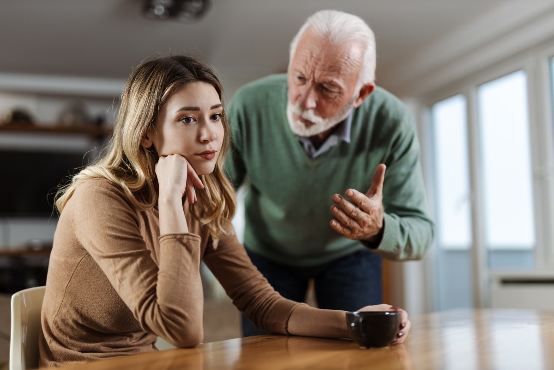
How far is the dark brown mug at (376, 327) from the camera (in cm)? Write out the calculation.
Edge pixels: (346, 325), (400, 325)
Physical size ≈ 8.9 cm
Size in pixels = 400 − 346 = 54 px
Focal length ≈ 570 px
Distance from the camera = focal length × physical size ÷ size in pixels = 570 × 8.9 ÷ 54 = 93.9 cm
